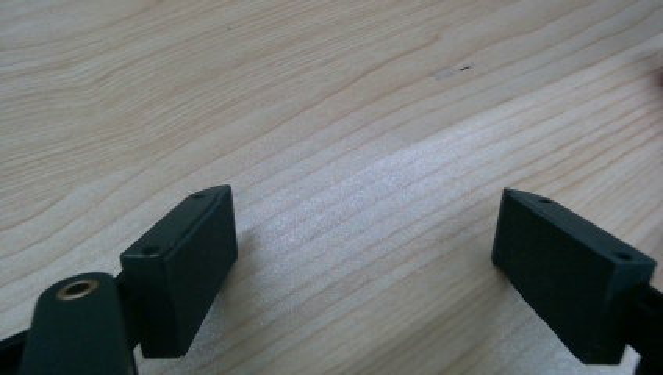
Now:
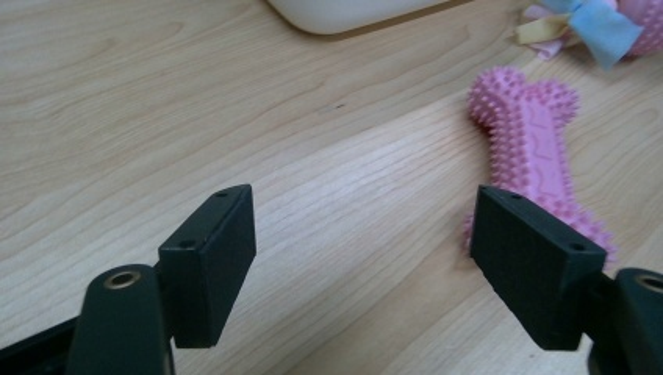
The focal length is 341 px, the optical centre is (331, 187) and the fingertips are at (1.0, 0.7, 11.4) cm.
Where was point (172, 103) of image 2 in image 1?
[241, 66]
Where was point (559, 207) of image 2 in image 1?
out of view
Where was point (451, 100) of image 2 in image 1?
[630, 58]
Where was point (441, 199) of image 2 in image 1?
[639, 207]
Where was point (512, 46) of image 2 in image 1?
out of view
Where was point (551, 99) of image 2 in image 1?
out of view
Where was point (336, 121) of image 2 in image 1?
[463, 88]
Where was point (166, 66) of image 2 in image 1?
[233, 19]
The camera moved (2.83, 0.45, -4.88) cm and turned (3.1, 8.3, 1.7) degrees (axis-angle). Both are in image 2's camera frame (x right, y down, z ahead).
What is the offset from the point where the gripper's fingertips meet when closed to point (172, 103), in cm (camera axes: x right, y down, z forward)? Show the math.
Match in image 1: (241, 66)
Lens distortion: small
Without the rotation = (241, 66) rotated by (-3.1, -8.3, -1.7) degrees = (184, 84)
Disparity in y = 84 - 103 = -19 px
Pixels from centre = 84 - 187 = -103 px
Depth = (focal length * move down - pixels from centre * move ahead) / disparity = (341 * 0.45 - (-103) * (-4.88)) / (-19) = (153.45 - 502.64) / (-19) = -349.19 / (-19) = 18.4 cm
Right of the camera = (x - centre x) * depth / focal length = (172 - 331) * 18.4 / 341 = -8.6 cm
Down from the camera = (y - centre y) * depth / focal length = (103 - 187) * 18.4 / 341 = -4.5 cm
Offset = (right, down, depth) - fingertips = (-8.6, -4.5, 18.4) - (1.0, 0.7, 11.4) = (-9.6, -5.2, 7.0) cm
Is that point where the fingertips would close? no
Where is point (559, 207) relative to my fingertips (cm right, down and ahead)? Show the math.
Match in image 1: out of view, so can't triangulate
Depth by eye ≈ 14.1 cm
Right of the camera = (x - centre x) * depth / focal length = (559 - 331) * 14.1 / 341 = 9.4 cm
Down from the camera = (y - centre y) * depth / focal length = (207 - 187) * 14.1 / 341 = 0.8 cm
Offset = (right, down, depth) - fingertips = (9.4, 0.8, 14.1) - (1.0, 0.7, 11.4) = (8.4, 0.1, 2.7) cm
Is that point where the fingertips would close? no
